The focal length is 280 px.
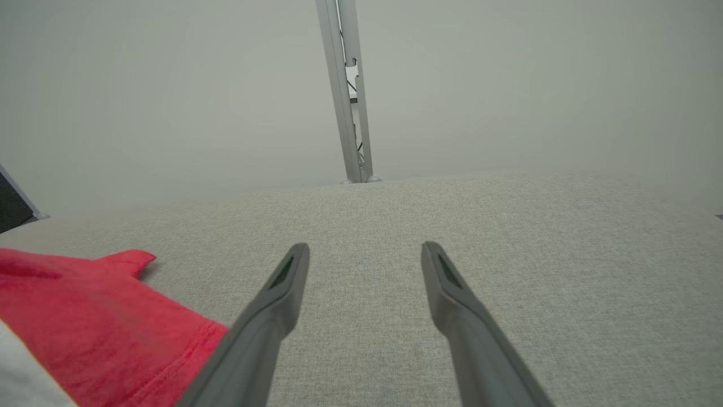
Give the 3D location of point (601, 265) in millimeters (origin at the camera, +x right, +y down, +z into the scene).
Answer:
(192, 34, 212)

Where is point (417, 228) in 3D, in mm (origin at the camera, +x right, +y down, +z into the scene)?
(59, 5, 278)

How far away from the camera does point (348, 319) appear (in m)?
0.194

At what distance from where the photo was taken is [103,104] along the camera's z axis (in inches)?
25.59

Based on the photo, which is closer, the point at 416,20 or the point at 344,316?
the point at 344,316

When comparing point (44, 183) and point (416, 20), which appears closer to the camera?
point (416, 20)

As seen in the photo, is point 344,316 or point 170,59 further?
point 170,59

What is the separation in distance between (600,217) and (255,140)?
2.193 ft

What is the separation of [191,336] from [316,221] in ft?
0.537

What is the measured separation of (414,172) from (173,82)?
592mm

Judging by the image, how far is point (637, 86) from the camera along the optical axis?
558 millimetres

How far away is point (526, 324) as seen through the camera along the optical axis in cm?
17.6

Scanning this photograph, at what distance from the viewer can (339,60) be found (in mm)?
580

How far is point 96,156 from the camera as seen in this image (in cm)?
72.7

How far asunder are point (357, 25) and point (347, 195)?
394 millimetres

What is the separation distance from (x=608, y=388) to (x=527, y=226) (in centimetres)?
15.4

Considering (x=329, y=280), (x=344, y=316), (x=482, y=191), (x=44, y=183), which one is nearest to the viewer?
(x=344, y=316)

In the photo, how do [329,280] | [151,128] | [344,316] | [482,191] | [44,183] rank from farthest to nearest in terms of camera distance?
[44,183], [151,128], [482,191], [329,280], [344,316]

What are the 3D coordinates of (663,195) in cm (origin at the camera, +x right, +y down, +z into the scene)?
(34.3, -3.1, 29.4)

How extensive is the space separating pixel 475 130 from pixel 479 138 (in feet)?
0.079

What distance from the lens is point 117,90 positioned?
0.630m

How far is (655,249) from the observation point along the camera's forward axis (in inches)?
8.69

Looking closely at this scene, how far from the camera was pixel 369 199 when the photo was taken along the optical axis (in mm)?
354
